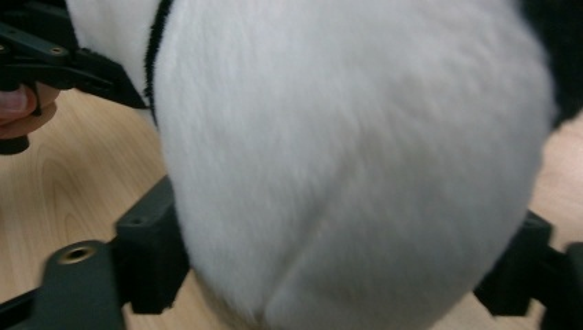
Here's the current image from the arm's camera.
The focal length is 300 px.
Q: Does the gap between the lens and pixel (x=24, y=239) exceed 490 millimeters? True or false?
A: false
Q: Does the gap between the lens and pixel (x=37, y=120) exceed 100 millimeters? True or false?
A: true
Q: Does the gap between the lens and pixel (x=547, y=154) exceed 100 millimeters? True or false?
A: true
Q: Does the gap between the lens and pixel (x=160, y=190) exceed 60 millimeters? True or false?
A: true
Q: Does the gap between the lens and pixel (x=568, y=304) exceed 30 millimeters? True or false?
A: true
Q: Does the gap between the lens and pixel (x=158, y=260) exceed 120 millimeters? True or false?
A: false
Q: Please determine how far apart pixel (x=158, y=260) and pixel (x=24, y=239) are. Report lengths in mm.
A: around 257 millimeters
